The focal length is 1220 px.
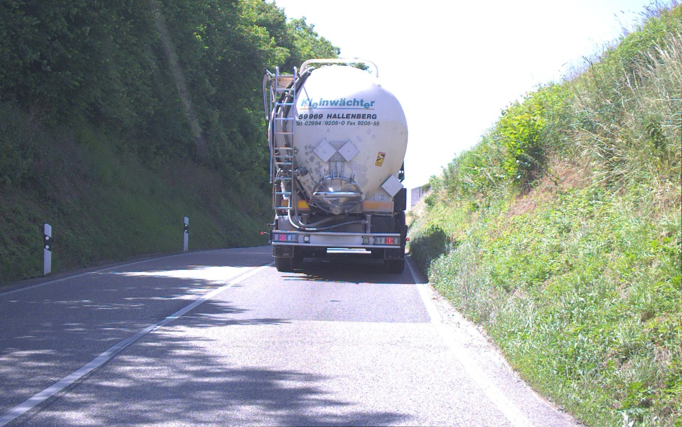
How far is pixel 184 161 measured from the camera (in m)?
49.9

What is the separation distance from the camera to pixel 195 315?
47.6 ft

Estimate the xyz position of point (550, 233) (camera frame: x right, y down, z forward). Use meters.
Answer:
(2.65, 0.30, 15.28)

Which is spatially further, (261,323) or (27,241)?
(27,241)

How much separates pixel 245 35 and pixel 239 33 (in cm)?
54

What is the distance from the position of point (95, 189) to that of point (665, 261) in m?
22.9

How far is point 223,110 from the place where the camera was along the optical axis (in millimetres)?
49976

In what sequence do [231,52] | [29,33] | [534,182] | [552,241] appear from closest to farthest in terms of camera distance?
[552,241]
[534,182]
[29,33]
[231,52]

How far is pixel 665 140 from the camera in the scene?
38.5 ft

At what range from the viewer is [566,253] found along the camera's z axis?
12771 millimetres

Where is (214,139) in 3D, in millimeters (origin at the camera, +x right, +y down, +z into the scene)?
(-5465, -3042, 53539)

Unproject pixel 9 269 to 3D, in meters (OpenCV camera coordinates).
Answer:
(-5.76, 1.04, 21.28)

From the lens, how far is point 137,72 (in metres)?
38.8

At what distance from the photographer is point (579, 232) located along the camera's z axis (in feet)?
44.7

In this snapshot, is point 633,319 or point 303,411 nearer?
point 303,411

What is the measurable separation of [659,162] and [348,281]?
10.3 metres

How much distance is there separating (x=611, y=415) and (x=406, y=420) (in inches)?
51.8

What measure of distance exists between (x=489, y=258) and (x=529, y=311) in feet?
17.4

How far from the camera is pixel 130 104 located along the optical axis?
40.4 m

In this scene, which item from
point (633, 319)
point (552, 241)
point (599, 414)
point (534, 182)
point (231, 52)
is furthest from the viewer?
point (231, 52)

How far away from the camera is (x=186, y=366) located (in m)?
10.3

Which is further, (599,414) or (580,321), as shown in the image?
(580,321)

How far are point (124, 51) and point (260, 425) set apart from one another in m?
25.8
